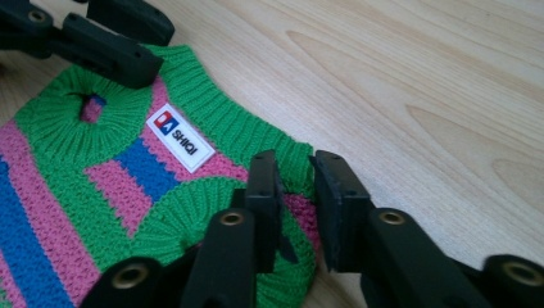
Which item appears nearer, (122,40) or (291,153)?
(291,153)

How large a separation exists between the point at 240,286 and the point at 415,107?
11.3cm

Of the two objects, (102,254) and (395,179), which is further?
(395,179)

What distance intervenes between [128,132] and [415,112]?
0.434ft

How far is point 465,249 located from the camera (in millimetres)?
99

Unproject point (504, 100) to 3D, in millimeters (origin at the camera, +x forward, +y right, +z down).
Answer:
(120, 101, -23)

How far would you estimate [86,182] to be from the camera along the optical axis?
0.11m

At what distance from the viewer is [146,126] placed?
0.432 ft

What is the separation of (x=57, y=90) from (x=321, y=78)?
137 mm

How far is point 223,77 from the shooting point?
14.8 cm

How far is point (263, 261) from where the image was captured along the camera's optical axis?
0.07 m

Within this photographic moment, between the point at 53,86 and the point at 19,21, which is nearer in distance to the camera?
the point at 19,21

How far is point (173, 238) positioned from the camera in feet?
0.30

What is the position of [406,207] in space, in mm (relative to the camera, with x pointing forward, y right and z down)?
(107, 52, 21)

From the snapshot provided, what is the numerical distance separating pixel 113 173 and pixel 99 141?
0.112ft

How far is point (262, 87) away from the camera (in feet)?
0.46

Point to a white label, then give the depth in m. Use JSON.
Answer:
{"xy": [180, 137], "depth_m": 0.126}

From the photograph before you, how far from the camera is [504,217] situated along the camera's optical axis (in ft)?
0.33
